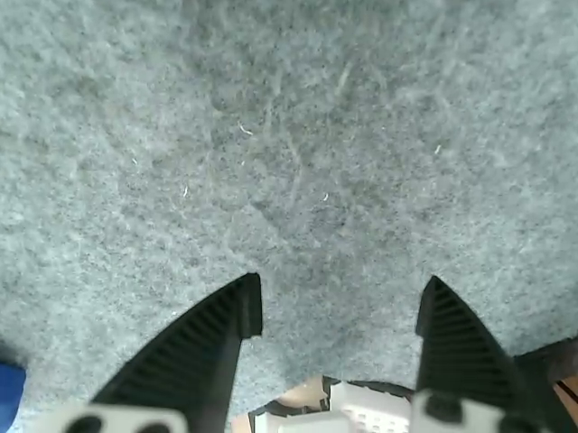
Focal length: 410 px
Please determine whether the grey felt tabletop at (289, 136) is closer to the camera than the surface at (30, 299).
Yep.

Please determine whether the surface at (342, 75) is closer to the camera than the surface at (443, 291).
Nope.

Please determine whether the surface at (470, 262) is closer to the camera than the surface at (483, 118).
Nope.

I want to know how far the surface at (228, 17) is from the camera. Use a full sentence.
The surface at (228, 17) sits 13.0cm from the camera.

